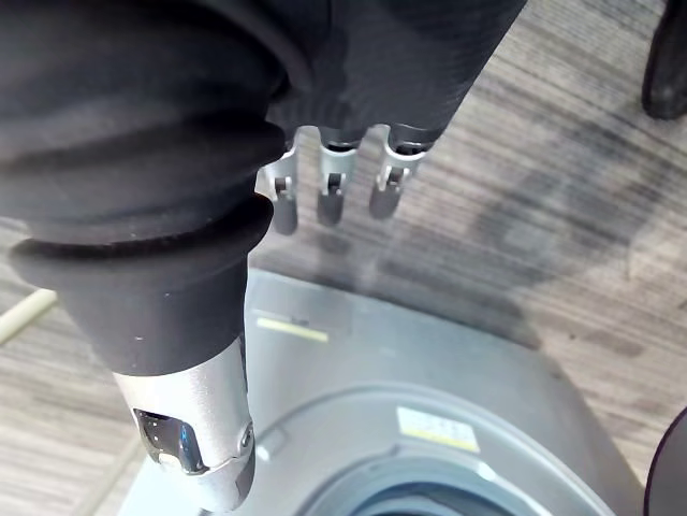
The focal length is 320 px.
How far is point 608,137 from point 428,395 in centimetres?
40.1

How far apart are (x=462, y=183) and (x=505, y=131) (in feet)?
0.255

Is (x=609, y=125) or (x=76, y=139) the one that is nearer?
(x=76, y=139)

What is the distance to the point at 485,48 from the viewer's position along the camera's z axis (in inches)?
3.22

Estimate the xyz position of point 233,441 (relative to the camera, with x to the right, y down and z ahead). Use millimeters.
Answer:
(-24, 42, 79)

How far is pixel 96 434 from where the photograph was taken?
2.708ft

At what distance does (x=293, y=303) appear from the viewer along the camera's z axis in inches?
19.39

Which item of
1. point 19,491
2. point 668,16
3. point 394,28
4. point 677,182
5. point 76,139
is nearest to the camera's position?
point 76,139

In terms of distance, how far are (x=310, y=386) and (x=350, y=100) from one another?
13.81 inches

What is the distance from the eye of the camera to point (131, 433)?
0.809 metres

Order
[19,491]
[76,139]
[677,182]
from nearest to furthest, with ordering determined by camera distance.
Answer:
[76,139] → [677,182] → [19,491]

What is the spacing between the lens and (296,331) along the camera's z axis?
0.449 meters

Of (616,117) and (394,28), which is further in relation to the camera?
(616,117)

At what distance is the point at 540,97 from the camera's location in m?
0.390

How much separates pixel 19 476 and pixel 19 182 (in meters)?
1.510

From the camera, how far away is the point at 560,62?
371 millimetres

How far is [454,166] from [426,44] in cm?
39.7

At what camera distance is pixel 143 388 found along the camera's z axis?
0.213 ft

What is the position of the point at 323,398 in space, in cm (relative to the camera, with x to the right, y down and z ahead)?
(-1.1, 14.9, 37.4)

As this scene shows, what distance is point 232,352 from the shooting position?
7.2 cm

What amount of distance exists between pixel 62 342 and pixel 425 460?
2.372 ft

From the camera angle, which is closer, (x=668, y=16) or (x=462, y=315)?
(x=668, y=16)

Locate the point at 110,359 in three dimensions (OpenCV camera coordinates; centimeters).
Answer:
(-4.3, 1.8, 6.3)
